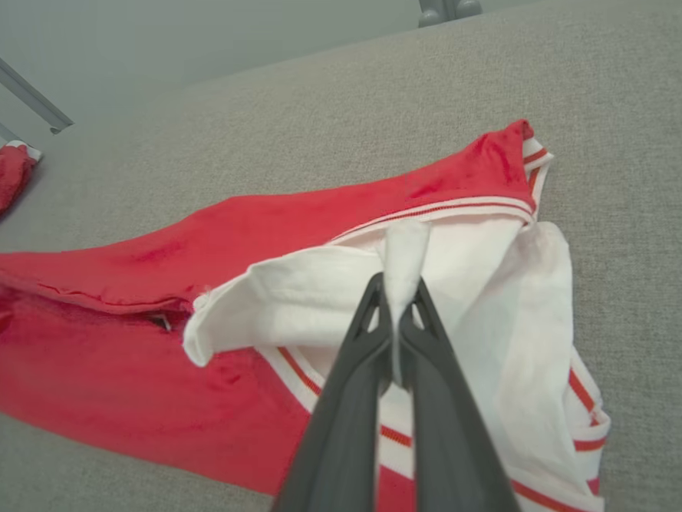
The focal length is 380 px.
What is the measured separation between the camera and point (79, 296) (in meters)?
0.257

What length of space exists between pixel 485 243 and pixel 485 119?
0.129 metres

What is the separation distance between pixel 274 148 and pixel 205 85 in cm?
21.7

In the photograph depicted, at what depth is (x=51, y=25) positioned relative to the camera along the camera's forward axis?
2.680ft

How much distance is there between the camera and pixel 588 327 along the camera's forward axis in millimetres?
147

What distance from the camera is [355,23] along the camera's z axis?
26.45 inches

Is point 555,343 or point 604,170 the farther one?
point 604,170

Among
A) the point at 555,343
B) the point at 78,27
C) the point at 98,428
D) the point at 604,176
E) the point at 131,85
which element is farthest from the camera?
the point at 131,85

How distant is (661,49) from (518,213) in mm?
184

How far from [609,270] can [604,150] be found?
7.3 centimetres

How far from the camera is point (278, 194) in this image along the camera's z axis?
10.46 inches

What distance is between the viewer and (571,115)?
0.206 m

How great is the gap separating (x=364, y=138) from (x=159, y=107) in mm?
315

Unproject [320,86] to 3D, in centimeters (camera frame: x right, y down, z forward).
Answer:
(-1.8, -15.0, 33.5)

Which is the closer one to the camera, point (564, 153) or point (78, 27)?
point (564, 153)

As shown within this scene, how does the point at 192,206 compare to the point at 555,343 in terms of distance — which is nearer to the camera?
the point at 555,343

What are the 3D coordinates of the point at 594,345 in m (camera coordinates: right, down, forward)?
(0.102, 0.037, 0.143)

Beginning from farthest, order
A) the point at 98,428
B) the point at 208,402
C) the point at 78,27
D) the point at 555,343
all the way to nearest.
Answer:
1. the point at 78,27
2. the point at 98,428
3. the point at 208,402
4. the point at 555,343

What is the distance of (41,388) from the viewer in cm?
26.5

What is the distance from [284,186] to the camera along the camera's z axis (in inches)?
10.54

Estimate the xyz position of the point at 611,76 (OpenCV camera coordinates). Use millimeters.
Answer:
(165, -110, 211)

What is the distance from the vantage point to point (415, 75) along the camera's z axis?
287 millimetres

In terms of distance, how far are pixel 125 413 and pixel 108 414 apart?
14mm
